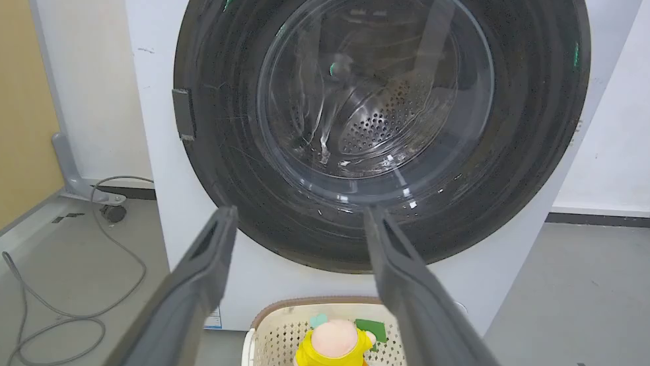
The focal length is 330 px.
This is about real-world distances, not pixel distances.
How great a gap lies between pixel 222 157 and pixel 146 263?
1.884 feet

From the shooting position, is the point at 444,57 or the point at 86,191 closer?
the point at 444,57

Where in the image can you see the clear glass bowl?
[375, 85]

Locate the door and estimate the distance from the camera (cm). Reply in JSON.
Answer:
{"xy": [535, 131], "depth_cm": 42.0}

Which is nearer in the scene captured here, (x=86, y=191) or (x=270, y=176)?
(x=270, y=176)

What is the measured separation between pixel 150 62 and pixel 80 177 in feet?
2.903

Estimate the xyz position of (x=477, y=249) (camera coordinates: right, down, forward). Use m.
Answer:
(0.253, 0.112, 0.546)

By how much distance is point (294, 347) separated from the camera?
59.1 centimetres

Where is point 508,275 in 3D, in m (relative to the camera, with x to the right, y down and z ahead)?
(0.323, 0.164, 0.576)

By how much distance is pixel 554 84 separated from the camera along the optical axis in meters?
0.391

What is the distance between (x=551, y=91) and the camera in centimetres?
39.6

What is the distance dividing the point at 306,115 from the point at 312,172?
3.49 inches

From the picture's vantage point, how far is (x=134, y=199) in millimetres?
1088

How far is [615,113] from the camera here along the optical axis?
3.269ft

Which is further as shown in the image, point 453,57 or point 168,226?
point 168,226

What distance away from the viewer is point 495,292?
59.5cm

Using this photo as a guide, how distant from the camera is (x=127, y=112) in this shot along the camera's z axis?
95.5cm

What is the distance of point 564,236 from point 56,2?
5.490 feet

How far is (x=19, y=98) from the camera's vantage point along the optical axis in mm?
783
